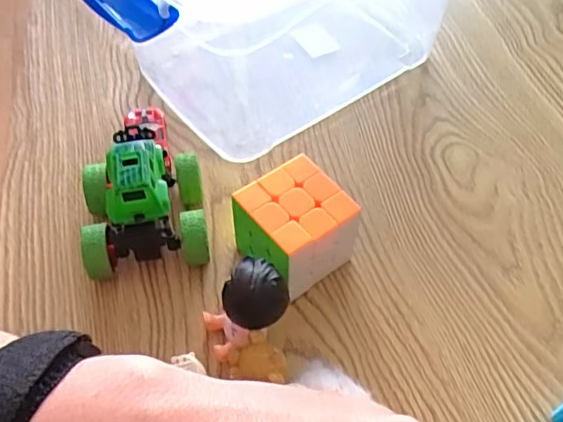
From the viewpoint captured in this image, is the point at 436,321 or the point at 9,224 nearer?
the point at 436,321

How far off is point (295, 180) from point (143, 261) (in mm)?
112

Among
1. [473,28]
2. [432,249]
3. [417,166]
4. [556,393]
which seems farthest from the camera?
[473,28]

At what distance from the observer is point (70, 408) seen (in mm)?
176

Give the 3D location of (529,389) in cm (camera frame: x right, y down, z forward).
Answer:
(14.2, 10.3, 33.2)

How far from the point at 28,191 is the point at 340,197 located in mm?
227

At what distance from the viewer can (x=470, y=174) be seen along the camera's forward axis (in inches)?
16.88

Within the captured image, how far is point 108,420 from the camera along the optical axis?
0.571 feet

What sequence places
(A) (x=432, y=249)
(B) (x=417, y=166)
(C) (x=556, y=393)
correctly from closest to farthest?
(C) (x=556, y=393), (A) (x=432, y=249), (B) (x=417, y=166)

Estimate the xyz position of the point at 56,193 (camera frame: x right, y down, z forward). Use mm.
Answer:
(-161, -13, 412)

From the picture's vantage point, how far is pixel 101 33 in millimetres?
512

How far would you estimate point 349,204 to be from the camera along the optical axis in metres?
0.337

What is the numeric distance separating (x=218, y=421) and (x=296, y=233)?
0.514ft

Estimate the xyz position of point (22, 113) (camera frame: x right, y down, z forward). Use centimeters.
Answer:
(-20.5, -7.8, 45.7)

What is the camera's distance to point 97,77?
0.484 metres

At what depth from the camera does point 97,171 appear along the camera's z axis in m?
0.380

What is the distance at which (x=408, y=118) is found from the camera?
0.464 meters

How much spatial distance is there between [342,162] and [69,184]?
20.1cm

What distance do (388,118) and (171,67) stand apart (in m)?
0.186

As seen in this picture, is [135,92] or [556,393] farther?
[135,92]

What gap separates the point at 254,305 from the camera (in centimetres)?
30.2

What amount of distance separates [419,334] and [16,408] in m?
0.244

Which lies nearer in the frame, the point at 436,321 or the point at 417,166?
the point at 436,321
